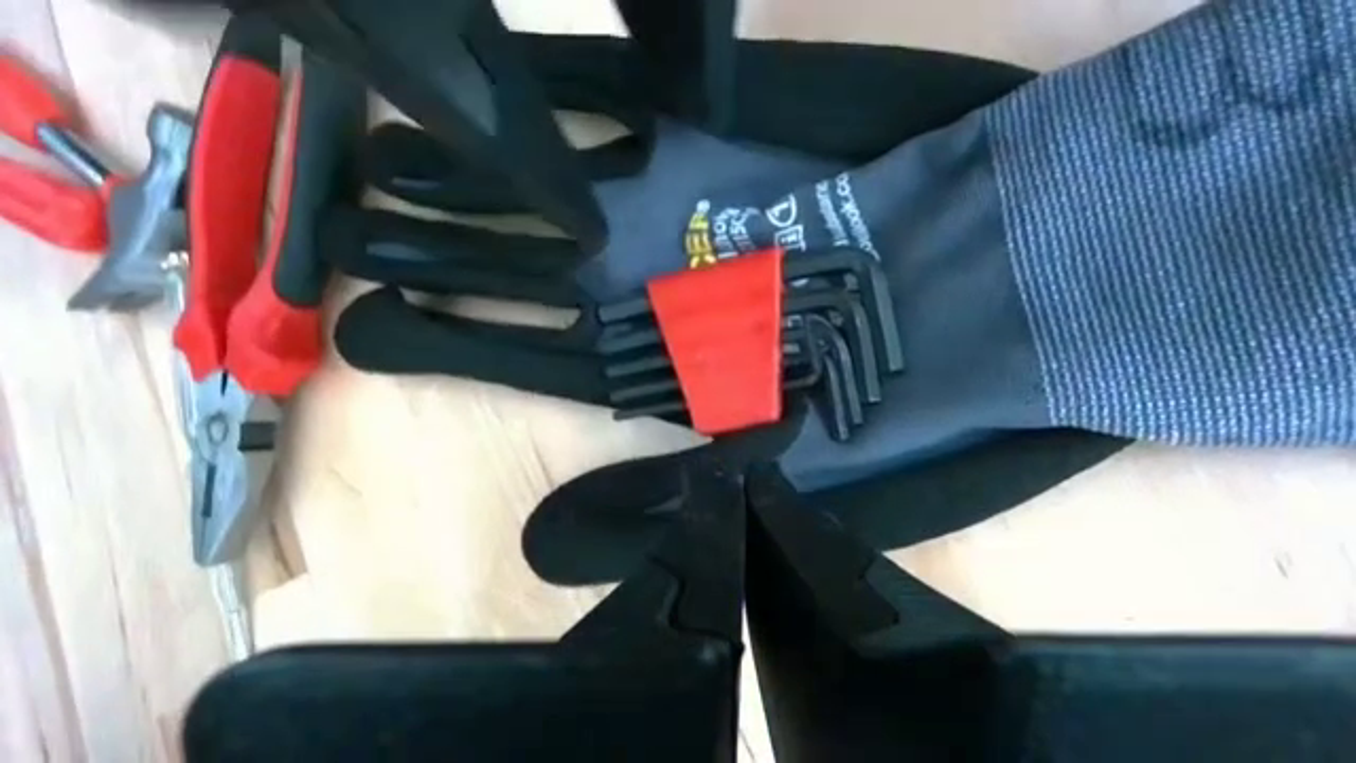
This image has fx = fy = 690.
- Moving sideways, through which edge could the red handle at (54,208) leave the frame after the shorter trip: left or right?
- Left.
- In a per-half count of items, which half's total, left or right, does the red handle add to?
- Left.
